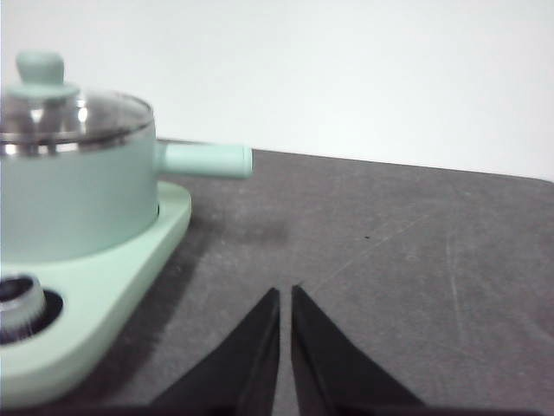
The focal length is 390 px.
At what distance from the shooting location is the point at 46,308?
0.239 metres

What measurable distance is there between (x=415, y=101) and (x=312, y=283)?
17.78 inches

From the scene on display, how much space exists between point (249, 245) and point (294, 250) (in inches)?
1.98

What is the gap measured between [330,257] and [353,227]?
8.3 cm

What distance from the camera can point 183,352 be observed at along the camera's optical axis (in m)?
0.292

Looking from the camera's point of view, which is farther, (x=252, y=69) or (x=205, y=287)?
(x=252, y=69)

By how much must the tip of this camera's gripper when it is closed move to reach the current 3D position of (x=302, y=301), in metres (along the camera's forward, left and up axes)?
(-0.014, -0.004, 0.003)

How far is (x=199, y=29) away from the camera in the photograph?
0.674 metres

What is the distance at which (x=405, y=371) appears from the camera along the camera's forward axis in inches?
11.52

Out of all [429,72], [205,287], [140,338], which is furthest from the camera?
[429,72]

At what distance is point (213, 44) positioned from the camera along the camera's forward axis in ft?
2.239

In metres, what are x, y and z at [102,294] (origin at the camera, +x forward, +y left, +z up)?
(0.259, 0.120, -0.058)

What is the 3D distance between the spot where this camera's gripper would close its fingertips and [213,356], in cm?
4.4

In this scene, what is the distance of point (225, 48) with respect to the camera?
26.87 inches

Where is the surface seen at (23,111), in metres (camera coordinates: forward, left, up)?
(0.285, 0.189, 0.069)

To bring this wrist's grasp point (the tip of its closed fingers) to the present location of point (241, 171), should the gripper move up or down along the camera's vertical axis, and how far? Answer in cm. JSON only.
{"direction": "up", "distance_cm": 6.1}

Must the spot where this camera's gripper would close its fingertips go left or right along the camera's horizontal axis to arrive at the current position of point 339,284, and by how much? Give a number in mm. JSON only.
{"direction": "right", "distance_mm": 54}

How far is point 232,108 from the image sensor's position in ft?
2.377

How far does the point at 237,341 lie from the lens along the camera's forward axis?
0.088 m

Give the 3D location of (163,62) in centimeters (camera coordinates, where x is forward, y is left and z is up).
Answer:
(70.2, 21.6, 25.8)

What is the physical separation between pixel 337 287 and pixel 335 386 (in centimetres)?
31.4

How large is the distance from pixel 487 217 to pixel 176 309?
44.5 centimetres

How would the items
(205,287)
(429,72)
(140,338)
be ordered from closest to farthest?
(140,338) < (205,287) < (429,72)

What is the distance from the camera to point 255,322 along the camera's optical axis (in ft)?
0.318

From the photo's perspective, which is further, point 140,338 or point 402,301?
point 402,301

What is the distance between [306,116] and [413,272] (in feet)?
1.302

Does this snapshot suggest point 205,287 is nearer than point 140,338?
No
